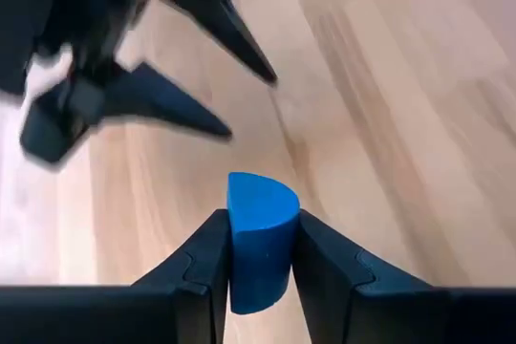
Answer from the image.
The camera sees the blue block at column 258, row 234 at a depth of 85 millimeters.
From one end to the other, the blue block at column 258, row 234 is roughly 44 millimeters.
